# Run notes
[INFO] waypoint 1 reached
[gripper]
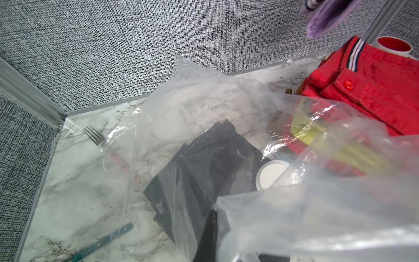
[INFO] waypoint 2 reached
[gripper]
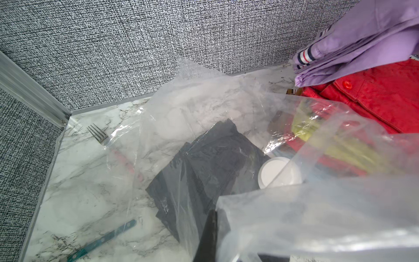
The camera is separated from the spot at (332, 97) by 25 centimeters.
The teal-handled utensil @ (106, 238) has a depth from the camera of 27 centimeters.
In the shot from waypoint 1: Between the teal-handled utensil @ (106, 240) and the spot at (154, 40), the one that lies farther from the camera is the spot at (154, 40).
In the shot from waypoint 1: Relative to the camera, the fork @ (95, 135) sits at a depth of 38 centimeters.
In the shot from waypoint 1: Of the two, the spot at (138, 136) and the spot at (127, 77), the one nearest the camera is the spot at (138, 136).
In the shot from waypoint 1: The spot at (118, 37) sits 38 centimeters from the camera.
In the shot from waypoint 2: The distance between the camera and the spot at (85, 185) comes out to 32 centimeters.
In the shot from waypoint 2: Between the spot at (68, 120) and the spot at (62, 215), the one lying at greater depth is the spot at (68, 120).
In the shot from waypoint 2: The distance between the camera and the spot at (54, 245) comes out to 26 centimeters.
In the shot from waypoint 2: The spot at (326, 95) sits 26 centimeters from the camera.
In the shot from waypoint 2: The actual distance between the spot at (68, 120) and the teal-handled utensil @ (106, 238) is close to 38 centimeters.
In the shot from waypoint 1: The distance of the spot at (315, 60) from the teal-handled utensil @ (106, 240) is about 77 centimeters.
